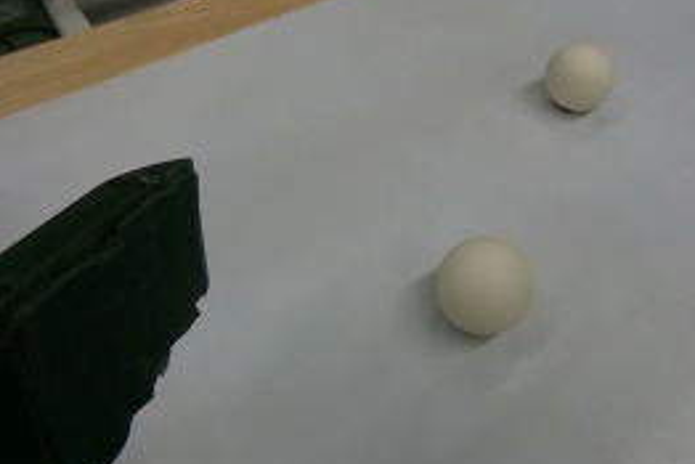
The ball at (484, 274): how wide, in cm? Tell me briefly. -> The real-world width of the ball at (484, 274) is close to 3.8 centimeters.
